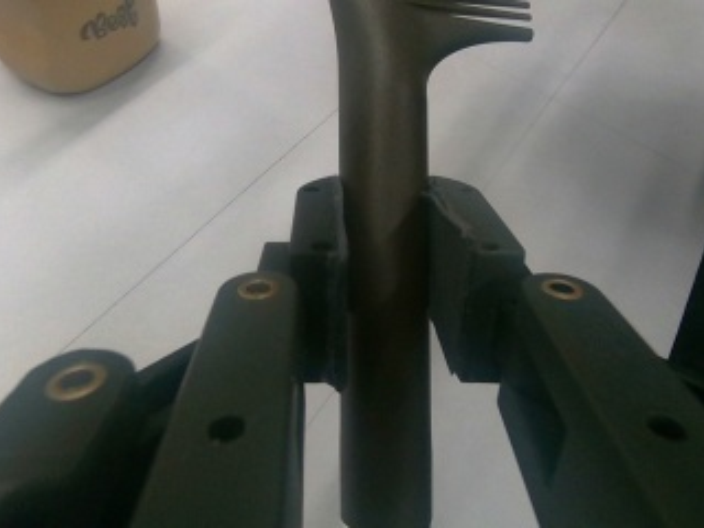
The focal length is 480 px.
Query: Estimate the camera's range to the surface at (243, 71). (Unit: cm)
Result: 27.1 centimetres
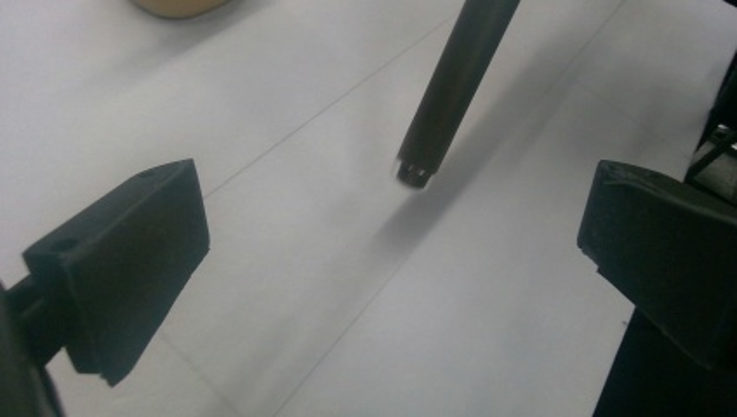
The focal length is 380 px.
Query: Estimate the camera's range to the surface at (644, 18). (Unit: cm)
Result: 34.3 centimetres
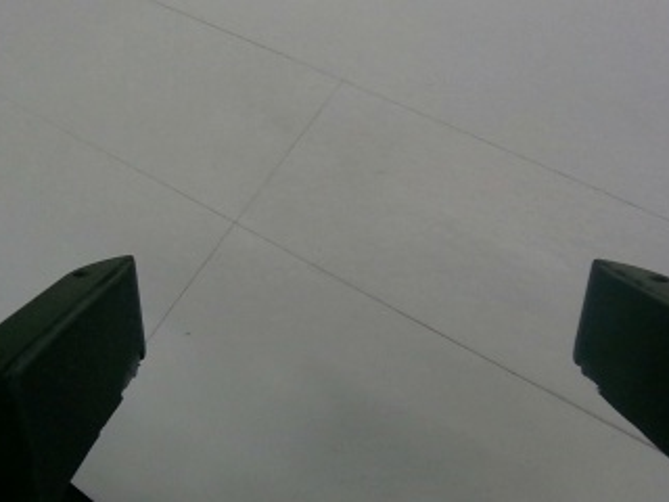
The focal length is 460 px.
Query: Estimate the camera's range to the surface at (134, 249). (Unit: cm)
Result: 18.3 centimetres
